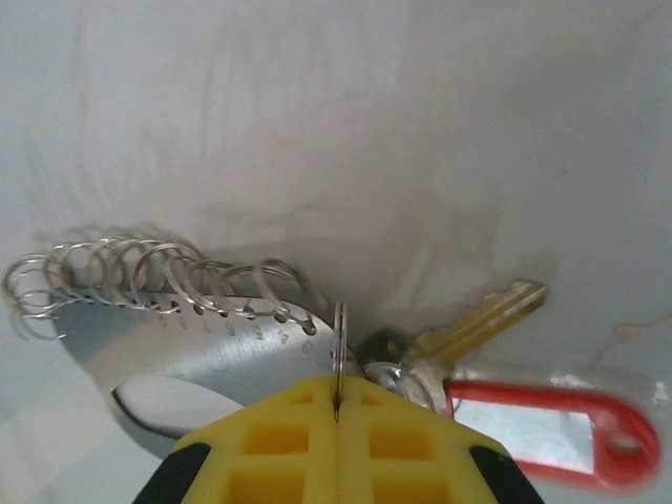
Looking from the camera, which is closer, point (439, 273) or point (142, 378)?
point (439, 273)

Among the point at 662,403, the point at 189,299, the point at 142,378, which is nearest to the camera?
the point at 662,403

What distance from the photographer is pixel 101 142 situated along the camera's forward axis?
13.8 centimetres

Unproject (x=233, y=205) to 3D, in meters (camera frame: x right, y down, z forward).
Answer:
(-0.029, -0.014, 0.120)

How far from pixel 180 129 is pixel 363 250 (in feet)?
0.216

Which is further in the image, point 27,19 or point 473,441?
point 27,19

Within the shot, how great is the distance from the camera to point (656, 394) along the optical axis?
0.085 metres

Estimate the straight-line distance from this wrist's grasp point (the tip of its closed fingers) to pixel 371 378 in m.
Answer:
0.020

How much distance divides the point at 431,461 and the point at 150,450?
0.161 m

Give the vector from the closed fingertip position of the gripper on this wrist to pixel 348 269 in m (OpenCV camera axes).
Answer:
(0.002, -0.029, 0.015)

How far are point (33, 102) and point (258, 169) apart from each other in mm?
101

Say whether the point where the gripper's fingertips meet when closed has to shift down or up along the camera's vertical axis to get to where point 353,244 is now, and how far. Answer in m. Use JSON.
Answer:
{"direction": "up", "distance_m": 0.036}

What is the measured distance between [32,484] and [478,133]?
32.1cm

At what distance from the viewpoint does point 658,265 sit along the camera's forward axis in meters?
0.078

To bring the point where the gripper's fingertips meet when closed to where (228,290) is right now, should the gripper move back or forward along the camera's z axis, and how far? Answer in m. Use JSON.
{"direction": "forward", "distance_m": 0.033}

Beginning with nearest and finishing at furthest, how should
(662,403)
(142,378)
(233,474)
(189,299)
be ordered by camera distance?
(233,474), (662,403), (189,299), (142,378)

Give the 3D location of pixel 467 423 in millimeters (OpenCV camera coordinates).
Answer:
(34, 44, 106)

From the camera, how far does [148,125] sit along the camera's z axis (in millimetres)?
126

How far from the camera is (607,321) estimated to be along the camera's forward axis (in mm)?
85

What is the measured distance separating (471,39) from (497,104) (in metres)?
0.014

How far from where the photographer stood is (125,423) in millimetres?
180

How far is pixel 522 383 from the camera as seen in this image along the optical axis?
9.6 cm

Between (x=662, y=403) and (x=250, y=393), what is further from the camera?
(x=250, y=393)

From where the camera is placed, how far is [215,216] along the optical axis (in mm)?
124

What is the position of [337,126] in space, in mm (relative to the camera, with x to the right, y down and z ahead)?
(1, -30, 99)

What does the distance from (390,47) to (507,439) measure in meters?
0.097

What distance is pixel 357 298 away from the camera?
11.0 centimetres
